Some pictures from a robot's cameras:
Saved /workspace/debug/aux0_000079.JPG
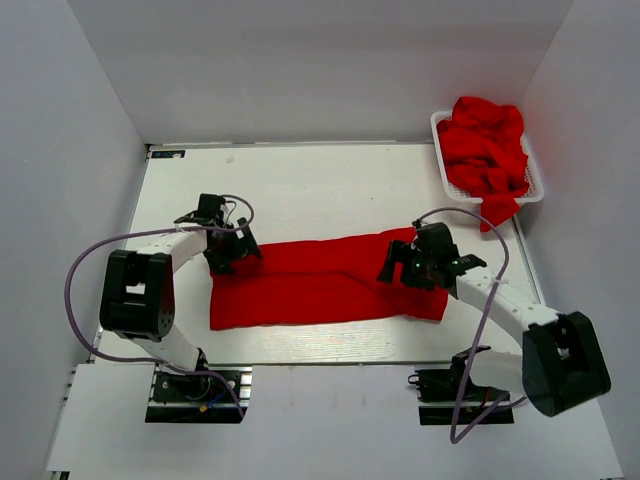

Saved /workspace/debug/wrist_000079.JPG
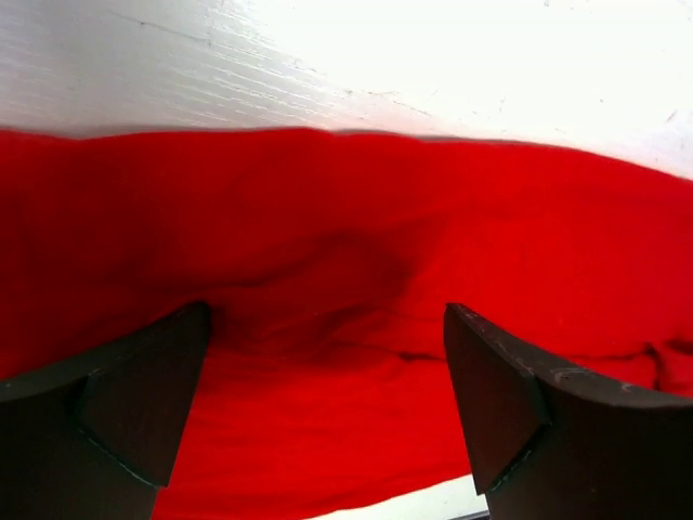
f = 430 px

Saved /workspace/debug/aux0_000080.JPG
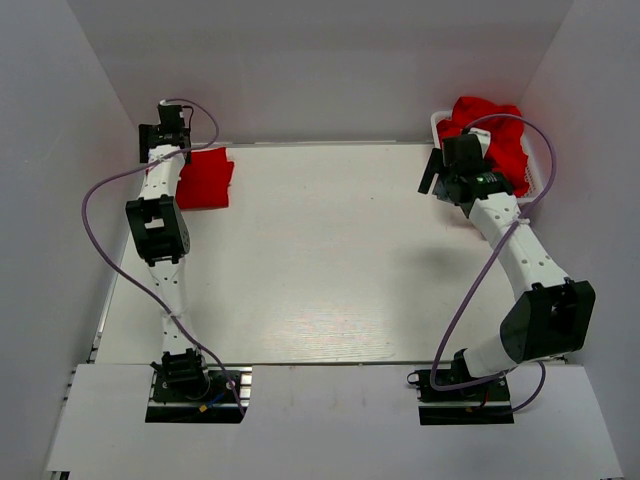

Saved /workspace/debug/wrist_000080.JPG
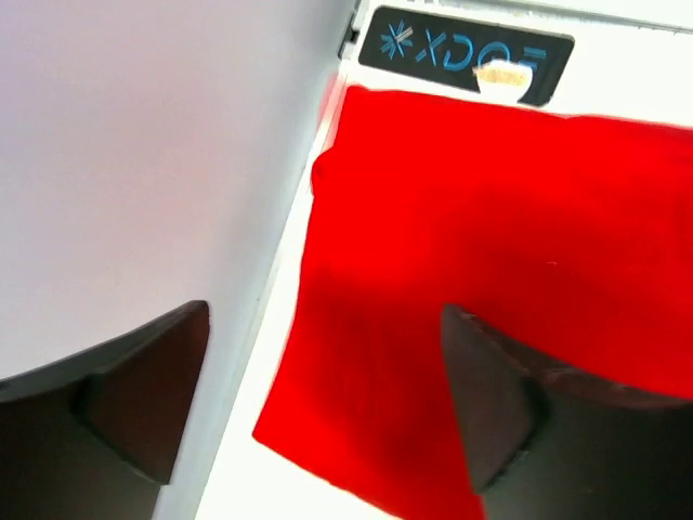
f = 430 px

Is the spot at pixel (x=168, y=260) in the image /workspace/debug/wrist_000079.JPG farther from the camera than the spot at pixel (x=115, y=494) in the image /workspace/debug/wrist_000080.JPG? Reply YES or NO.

YES

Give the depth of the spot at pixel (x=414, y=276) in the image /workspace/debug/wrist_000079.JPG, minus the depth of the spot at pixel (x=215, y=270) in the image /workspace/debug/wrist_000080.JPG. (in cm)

-11.1 centimeters

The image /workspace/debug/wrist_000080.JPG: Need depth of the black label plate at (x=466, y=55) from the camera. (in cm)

22.8 centimeters

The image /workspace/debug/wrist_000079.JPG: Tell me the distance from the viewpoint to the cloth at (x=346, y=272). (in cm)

15.7 centimeters

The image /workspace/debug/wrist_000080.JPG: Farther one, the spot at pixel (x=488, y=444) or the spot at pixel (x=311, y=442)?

the spot at pixel (x=311, y=442)

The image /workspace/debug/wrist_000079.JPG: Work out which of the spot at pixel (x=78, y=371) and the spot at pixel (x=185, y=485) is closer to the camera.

the spot at pixel (x=78, y=371)

